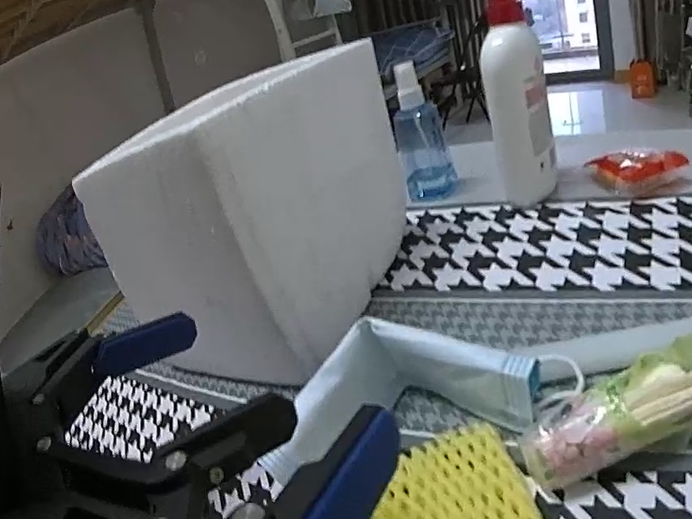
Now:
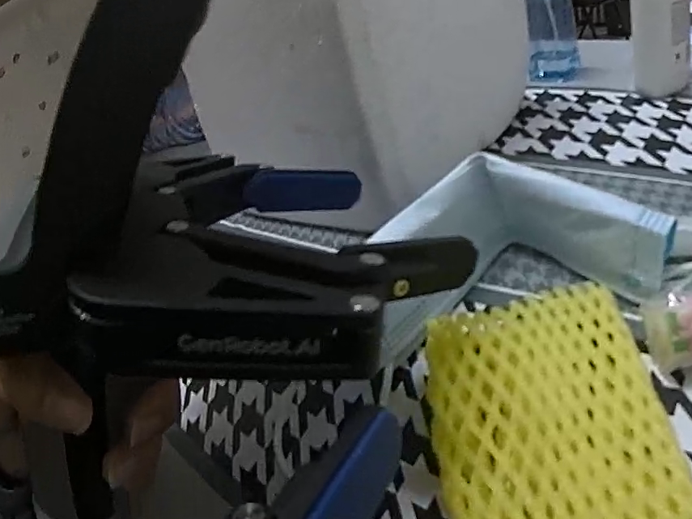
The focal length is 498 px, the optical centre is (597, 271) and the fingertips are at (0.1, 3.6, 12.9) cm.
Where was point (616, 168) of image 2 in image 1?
[492, 294]
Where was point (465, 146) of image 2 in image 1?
[357, 292]
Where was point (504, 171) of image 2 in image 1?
[387, 333]
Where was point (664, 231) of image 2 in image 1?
[526, 374]
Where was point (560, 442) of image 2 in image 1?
out of view
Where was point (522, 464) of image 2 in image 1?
out of view
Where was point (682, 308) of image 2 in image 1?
[546, 444]
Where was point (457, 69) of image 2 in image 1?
[335, 227]
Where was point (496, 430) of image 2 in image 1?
out of view
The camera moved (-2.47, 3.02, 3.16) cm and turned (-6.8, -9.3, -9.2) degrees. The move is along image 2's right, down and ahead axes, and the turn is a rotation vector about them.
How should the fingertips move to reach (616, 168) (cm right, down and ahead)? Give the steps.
Match in image 1: (492, 294)
Lens distortion: small
Without the rotation = (492, 294) rotated by (6.8, 9.3, 9.2) degrees = (576, 225)
Parallax in y = 225 - 168 = 57 px
Pixels from centre = 225 - 271 = -46 px
Depth = (focal length * move down - pixels from centre * move ahead) / parallax = (498 * 3.02 - (-46) * 3.16) / 57 = (1503.96 - (-145.36)) / 57 = 1649.32 / 57 = 28.9 cm
Right of the camera = (x - centre x) * depth / focal length = (616 - 597) * 28.9 / 498 = 1.1 cm
Down from the camera = (y - centre y) * depth / focal length = (168 - 271) * 28.9 / 498 = -6.0 cm
Offset = (right, down, depth) - fingertips = (1.1, -6.0, 28.9) - (0.1, 3.6, 12.9) = (1.0, -9.6, 16.0) cm
Would the fingertips close on that exact spot? no
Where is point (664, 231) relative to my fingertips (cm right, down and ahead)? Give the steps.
Match in image 1: (526, 374)
Lens distortion: small
Without the rotation = (526, 374) rotated by (6.8, 9.3, 9.2) degrees = (597, 307)
Parallax in y = 307 - 231 = 76 px
Pixels from centre = 307 - 271 = 36 px
Depth = (focal length * move down - pixels from centre * move ahead) / parallax = (498 * 3.02 - 36 * 3.16) / 76 = (1503.96 - 113.76) / 76 = 1390.2 / 76 = 18.3 cm
Right of the camera = (x - centre x) * depth / focal length = (664 - 597) * 18.3 / 498 = 2.5 cm
Down from the camera = (y - centre y) * depth / focal length = (231 - 271) * 18.3 / 498 = -1.5 cm
Offset = (right, down, depth) - fingertips = (2.5, -1.5, 18.3) - (0.1, 3.6, 12.9) = (2.4, -5.1, 5.4) cm
Would the fingertips close on that exact spot? no
